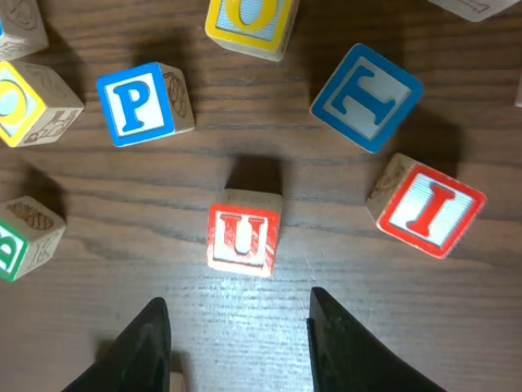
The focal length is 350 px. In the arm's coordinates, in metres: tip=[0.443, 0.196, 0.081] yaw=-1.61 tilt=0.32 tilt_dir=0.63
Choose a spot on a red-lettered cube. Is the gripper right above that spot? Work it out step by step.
Red-lettered cube: pixel (246, 216)
Going straight down, the gripper lands at: (257, 251)
Offset right in the image ≈ -0.005 m
Offset up in the image ≈ 0.016 m
Image right, in the arm's axes = (cos(yaw), sin(yaw)) = (cos(-1.61), sin(-1.61)) = (-0.039, -0.999)
Image up, in the arm's axes = (-sin(yaw), cos(yaw)) = (0.999, -0.039)
Move = offset right × image right + offset up × image up = -0.005 × (-0.039, -0.999) + 0.016 × (0.999, -0.039) = (0.016, 0.004) m
New position = tip + move = (0.443, 0.196) + (0.016, 0.004) = (0.459, 0.200) m
Length of the move = √(0.016² + 0.004²) = 0.016 m
Lined up (within 0.02 m)? 0.016 < 0.02, so yes
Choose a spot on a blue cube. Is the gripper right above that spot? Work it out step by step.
Blue cube: pixel (367, 99)
Going straight down, the gripper lands at: (257, 251)
Offset right in the image ≈ 0.041 m
Offset up in the image ≈ 0.063 m
Image right, in the arm's axes = (cos(yaw), sin(yaw)) = (cos(-1.61), sin(-1.61)) = (-0.039, -0.999)
Image up, in the arm's axes = (-sin(yaw), cos(yaw)) = (0.999, -0.039)
Move = offset right × image right + offset up × image up = 0.041 × (-0.039, -0.999) + 0.063 × (0.999, -0.039) = (0.061, -0.043) m
New position = tip + move = (0.443, 0.196) + (0.061, -0.043) = (0.504, 0.153) m
Length of the move = √(0.061² + (-0.043)²) = 0.075 m
Lined up (within 0.02 m)? 0.075 ≥ 0.02, so no
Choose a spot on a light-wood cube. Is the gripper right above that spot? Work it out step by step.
Light-wood cube: pixel (26, 102)
Going straight down, the gripper lands at: (257, 251)
Offset right in the image ≈ -0.106 m
Offset up in the image ≈ 0.063 m
Image right, in the arm's axes = (cos(yaw), sin(yaw)) = (cos(-1.61), sin(-1.61)) = (-0.039, -0.999)
Image up, in the arm's axes = (-sin(yaw), cos(yaw)) = (0.999, -0.039)
Move = offset right × image right + offset up × image up = -0.106 × (-0.039, -0.999) + 0.063 × (0.999, -0.039) = (0.067, 0.103) m
New position = tip + move = (0.443, 0.196) + (0.067, 0.103) = (0.510, 0.299) m
Length of the move = √(0.067² + 0.103²) = 0.123 m
Lined up (within 0.02 m)? 0.123 ≥ 0.02, so no
